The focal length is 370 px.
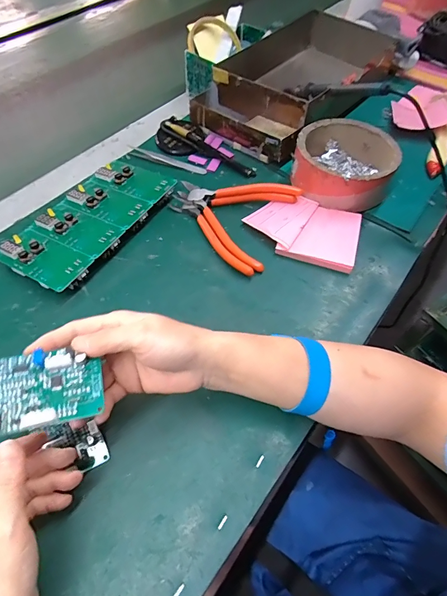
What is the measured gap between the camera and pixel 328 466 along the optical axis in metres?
0.463

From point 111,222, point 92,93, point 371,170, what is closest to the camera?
point 111,222

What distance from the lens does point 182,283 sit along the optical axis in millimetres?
393

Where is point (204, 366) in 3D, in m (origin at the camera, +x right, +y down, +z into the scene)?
(-0.014, 0.050, 0.269)

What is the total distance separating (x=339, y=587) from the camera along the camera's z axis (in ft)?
1.240

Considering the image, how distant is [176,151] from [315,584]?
53.6 cm

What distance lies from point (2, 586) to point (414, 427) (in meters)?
0.288

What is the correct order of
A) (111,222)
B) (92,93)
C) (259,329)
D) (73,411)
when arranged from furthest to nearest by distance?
(92,93) → (111,222) → (259,329) → (73,411)

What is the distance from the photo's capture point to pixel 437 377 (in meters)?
0.298

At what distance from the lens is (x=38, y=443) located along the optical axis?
0.824 feet

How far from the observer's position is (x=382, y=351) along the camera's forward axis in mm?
306

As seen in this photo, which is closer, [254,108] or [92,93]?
[254,108]

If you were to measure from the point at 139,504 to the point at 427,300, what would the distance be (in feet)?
4.239

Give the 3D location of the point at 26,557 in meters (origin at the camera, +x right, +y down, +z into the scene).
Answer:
(-0.111, 0.147, 0.209)

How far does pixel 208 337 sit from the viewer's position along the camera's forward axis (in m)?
0.269

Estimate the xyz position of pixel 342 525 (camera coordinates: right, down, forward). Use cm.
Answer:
(13.2, 25.2, 41.0)

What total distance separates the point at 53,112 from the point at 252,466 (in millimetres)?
626

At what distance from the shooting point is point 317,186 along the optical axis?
1.423ft

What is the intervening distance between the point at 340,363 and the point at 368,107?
1.584ft

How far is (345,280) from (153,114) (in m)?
0.390

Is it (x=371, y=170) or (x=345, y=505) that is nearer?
(x=345, y=505)

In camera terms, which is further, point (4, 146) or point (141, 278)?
point (4, 146)

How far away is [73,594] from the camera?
248 mm
